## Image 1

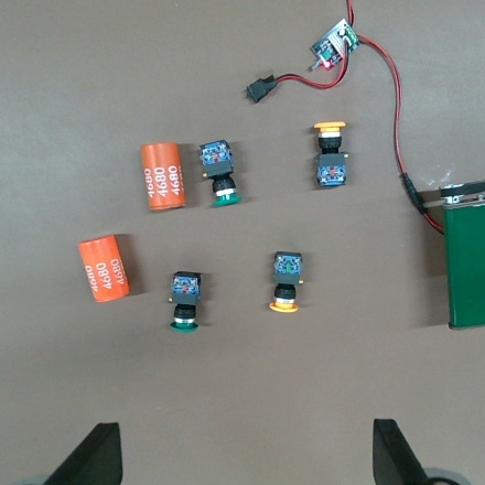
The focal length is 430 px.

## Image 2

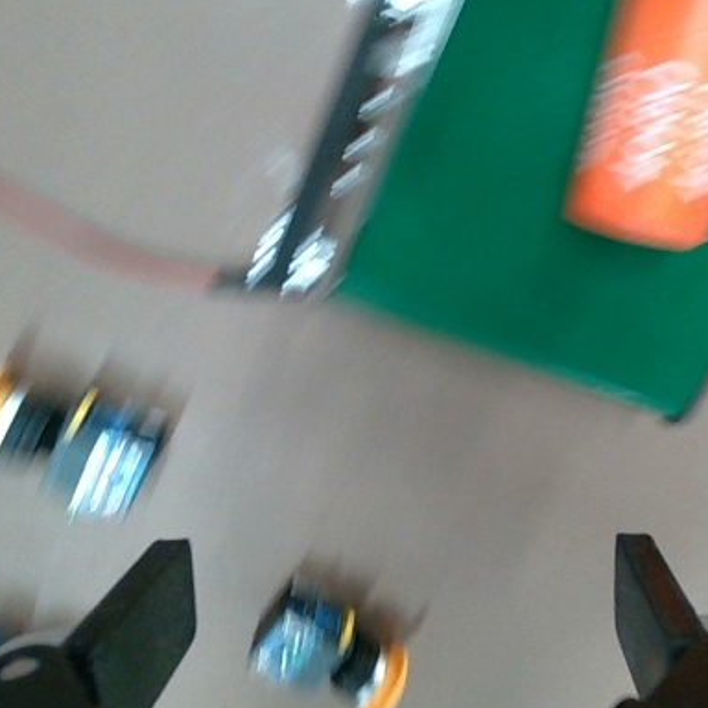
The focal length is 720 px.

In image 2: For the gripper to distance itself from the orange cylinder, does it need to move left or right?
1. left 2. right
1
